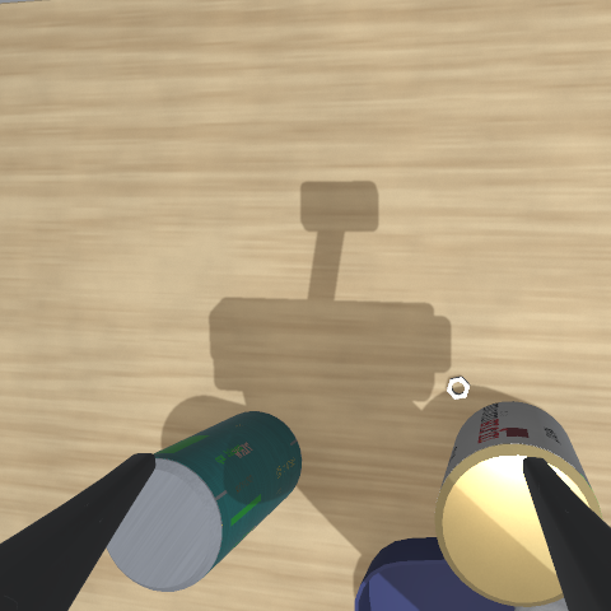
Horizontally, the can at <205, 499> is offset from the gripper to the left.
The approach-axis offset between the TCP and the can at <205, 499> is 4.4 inches.
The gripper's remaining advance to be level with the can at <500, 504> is 3.9 inches.
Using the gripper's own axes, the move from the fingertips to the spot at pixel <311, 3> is 1.7 inches left, 6.5 inches up and 11.6 inches forward.
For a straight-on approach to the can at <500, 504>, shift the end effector 2.4 inches right and 3.1 inches down.
